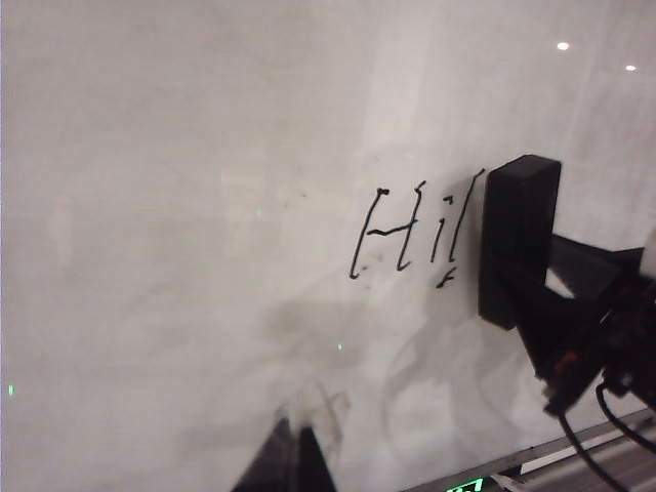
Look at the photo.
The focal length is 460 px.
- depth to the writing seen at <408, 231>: 35 centimeters
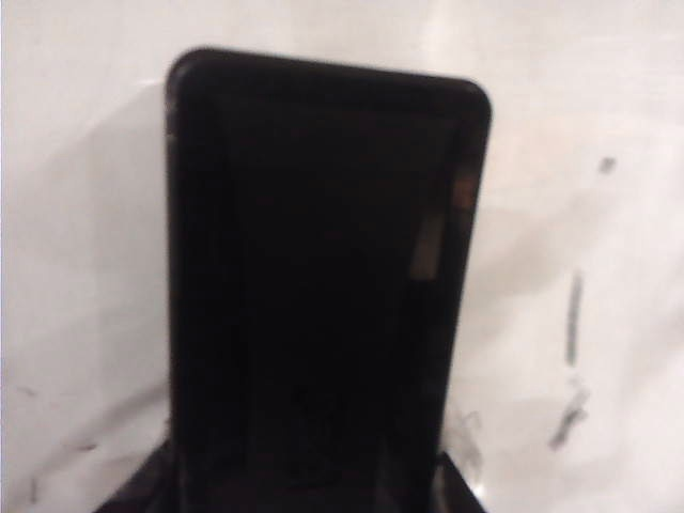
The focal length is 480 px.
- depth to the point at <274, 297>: 9 centimeters
